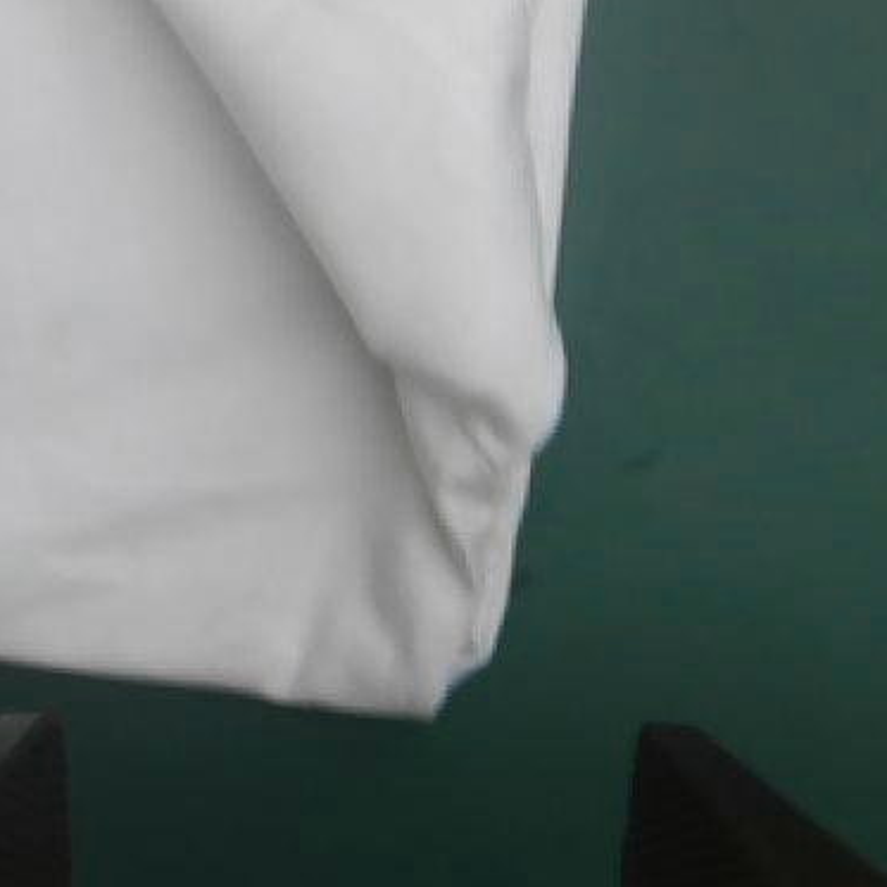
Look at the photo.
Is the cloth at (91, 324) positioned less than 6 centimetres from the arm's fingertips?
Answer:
no
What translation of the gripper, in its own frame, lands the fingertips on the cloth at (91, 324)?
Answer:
left by 4.6 centimetres, up by 2.7 centimetres, forward by 10.8 centimetres
